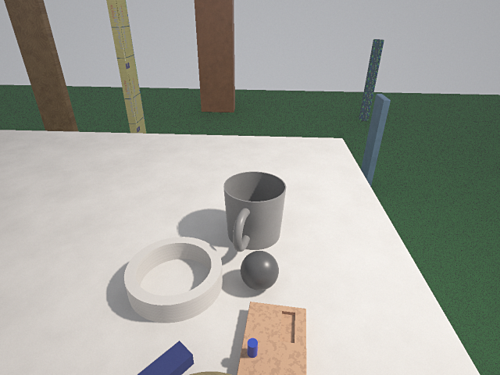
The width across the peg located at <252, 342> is 0.8 cm.
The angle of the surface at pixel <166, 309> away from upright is 0 degrees.
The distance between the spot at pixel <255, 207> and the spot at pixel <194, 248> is 8.3 cm.
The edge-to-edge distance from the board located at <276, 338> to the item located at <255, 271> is 1.6 cm.
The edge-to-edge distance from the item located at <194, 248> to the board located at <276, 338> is 3.6 cm.
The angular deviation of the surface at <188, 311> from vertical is 0 degrees.
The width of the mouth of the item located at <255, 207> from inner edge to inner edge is 7.2 cm.
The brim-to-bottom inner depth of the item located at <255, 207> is 6.3 cm.
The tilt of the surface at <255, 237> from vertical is 3 degrees.
